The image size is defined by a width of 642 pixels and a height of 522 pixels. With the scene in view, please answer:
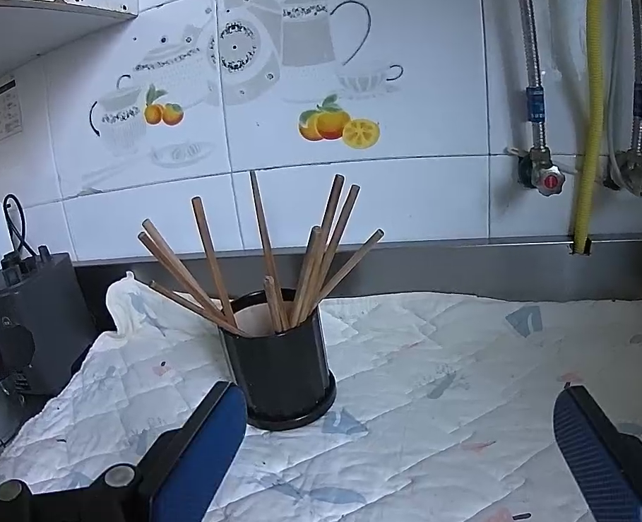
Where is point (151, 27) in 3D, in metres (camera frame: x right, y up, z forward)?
(-0.250, 0.318, 0.510)

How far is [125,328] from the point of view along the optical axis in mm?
612

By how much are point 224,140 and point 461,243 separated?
1.104 ft

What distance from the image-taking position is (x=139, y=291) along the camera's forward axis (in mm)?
621

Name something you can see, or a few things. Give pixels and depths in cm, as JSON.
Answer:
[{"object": "black ribbed holder", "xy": [280, 369], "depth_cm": 39.7}, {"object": "white quilted cloth", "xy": [438, 520], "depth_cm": 28.4}]

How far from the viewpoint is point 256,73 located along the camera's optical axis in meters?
0.511

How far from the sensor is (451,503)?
29.7 cm

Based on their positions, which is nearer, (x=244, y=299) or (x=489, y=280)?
(x=244, y=299)

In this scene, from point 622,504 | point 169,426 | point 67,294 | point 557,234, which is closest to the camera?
point 622,504

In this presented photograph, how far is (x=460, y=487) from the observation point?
31.1 centimetres

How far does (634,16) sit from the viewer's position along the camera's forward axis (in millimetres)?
350

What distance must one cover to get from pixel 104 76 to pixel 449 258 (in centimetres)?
55.9

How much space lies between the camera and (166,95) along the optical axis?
0.542 m

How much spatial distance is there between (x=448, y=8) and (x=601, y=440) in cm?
50.5

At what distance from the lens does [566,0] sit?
396mm

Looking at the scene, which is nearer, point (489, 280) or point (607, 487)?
point (607, 487)

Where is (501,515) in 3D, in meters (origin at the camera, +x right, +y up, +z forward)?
(0.131, -0.200, 0.272)

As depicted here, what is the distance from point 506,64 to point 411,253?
26.4cm
